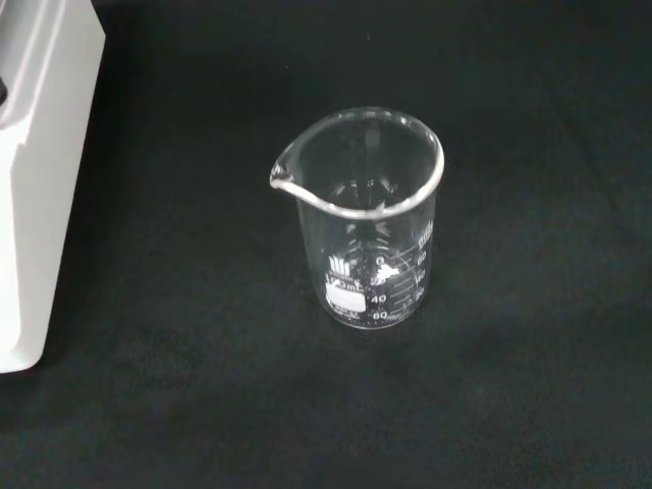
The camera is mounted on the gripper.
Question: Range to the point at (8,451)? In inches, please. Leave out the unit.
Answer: 9.3

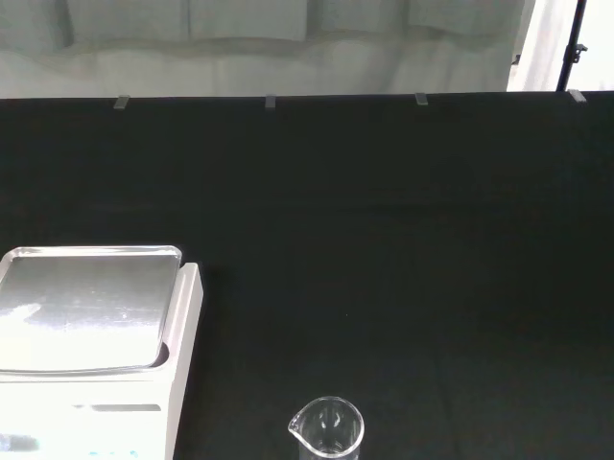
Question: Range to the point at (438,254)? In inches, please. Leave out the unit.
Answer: 28.8

